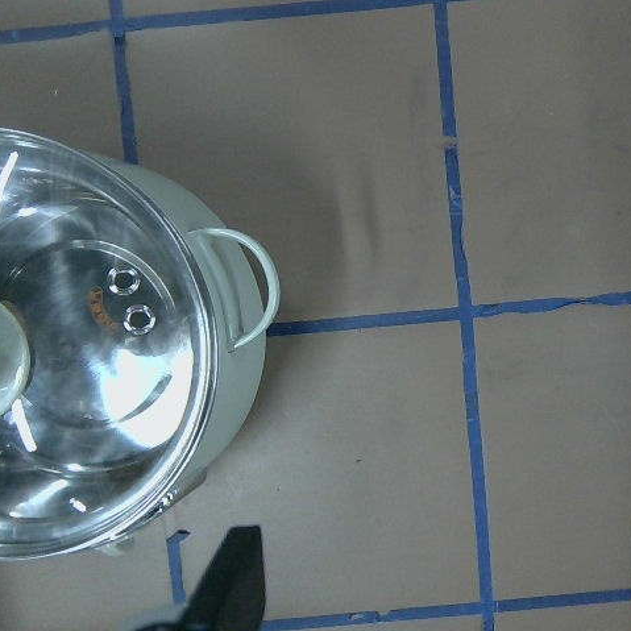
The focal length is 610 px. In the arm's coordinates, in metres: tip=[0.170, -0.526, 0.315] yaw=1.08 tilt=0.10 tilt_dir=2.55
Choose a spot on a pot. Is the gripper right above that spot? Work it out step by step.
Pot: pixel (123, 320)
Spot straight below the gripper: (412, 385)
Error right in the picture ≈ -0.205 m
Error up in the picture ≈ 0.055 m
Picture right, in the arm's axes = (cos(yaw), sin(yaw)) = (cos(1.08), sin(1.08)) = (0.471, 0.882)
Picture up, in the arm's axes = (-sin(yaw), cos(yaw)) = (-0.882, 0.471)
Move = error right × picture right + error up × picture up = -0.205 × (0.471, 0.882) + 0.055 × (-0.882, 0.471) = (-0.145, -0.155) m
Goal = tip + move = (0.170, -0.526) + (-0.145, -0.155) = (0.025, -0.681) m
Length of the move = √((-0.145)² + (-0.155)²) = 0.212 m
Lined up (within 0.02 m)? 0.212 ≥ 0.02, so no
